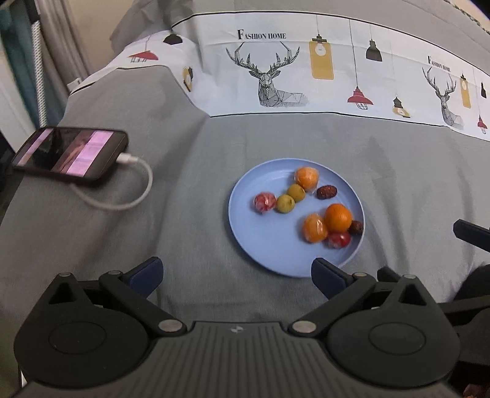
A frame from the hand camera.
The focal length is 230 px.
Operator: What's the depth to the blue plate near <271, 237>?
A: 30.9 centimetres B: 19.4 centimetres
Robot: A
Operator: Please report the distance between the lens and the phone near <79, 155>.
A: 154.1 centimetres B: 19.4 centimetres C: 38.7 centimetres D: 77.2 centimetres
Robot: B
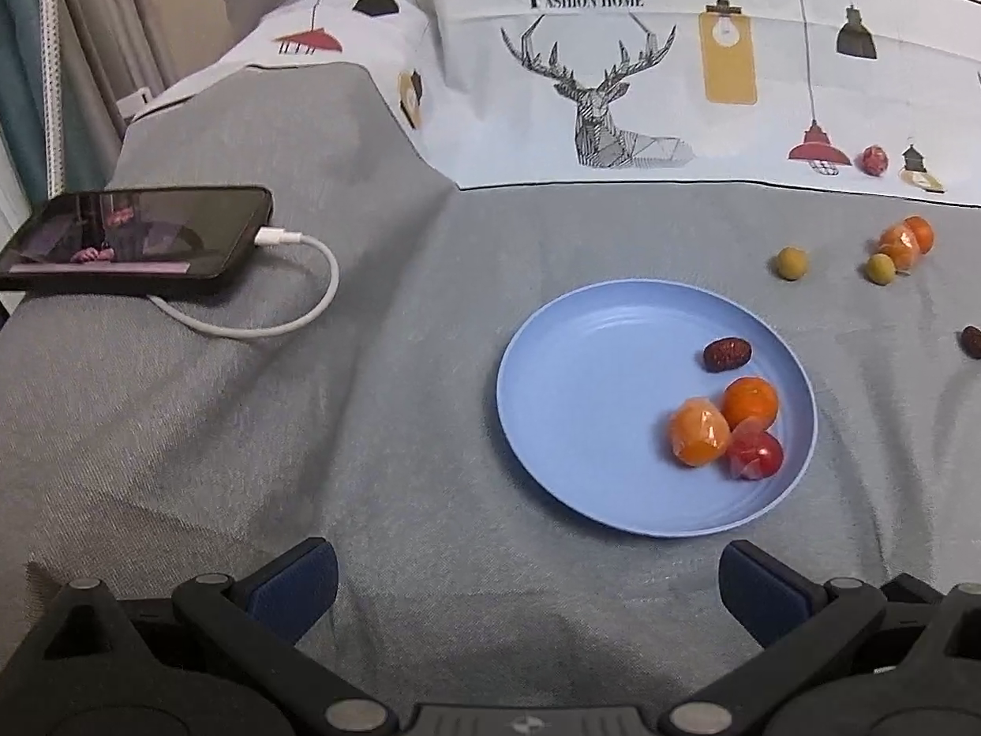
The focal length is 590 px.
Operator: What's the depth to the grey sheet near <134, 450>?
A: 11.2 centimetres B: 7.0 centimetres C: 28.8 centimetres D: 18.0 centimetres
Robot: D
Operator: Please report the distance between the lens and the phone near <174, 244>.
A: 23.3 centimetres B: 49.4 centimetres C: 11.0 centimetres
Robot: A
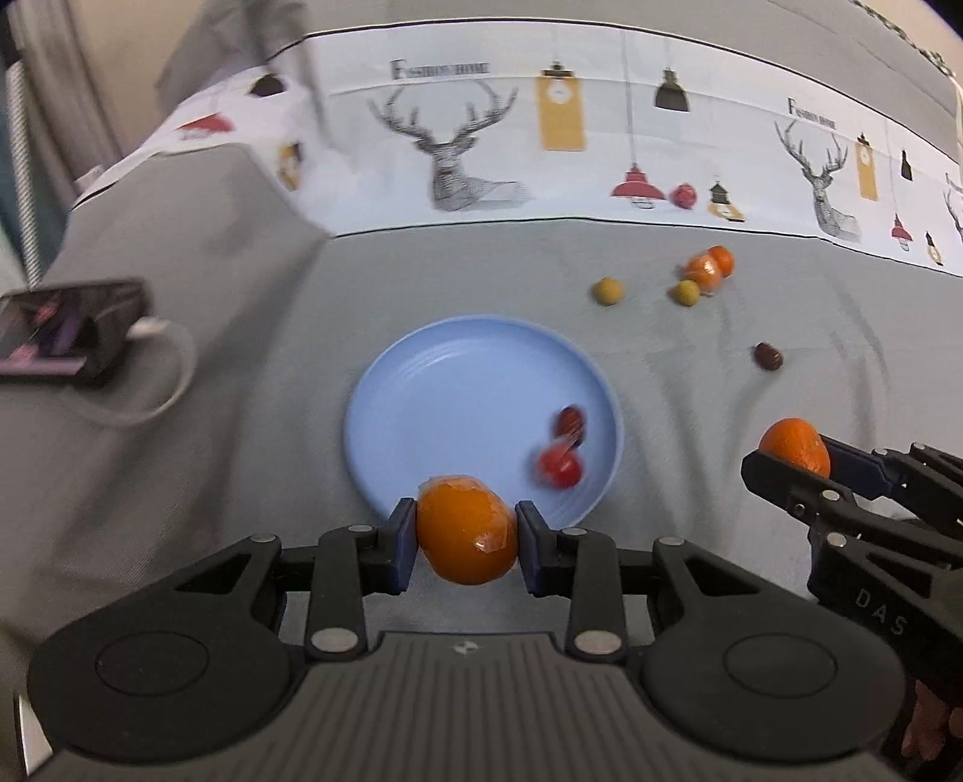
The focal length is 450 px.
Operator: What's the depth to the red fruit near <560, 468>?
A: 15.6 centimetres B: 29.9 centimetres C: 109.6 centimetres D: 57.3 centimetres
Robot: B
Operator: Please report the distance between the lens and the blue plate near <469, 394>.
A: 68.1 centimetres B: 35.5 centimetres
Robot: B
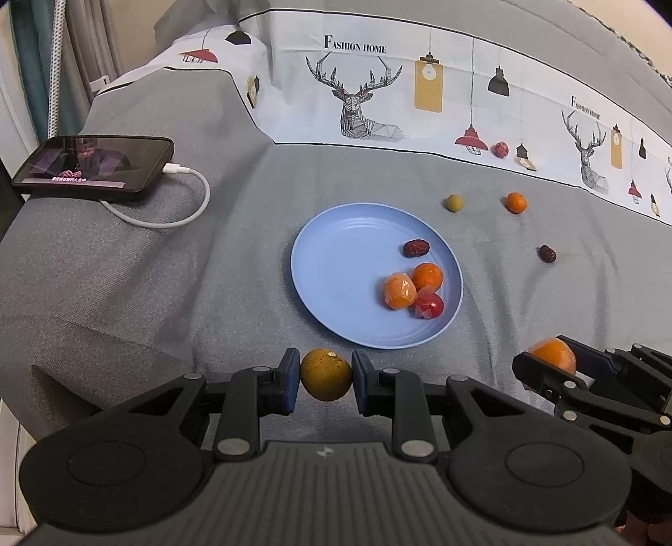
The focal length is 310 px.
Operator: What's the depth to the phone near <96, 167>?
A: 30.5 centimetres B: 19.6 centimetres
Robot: B
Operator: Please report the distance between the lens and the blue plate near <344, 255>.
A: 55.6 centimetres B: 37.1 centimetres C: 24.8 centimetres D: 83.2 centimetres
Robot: B
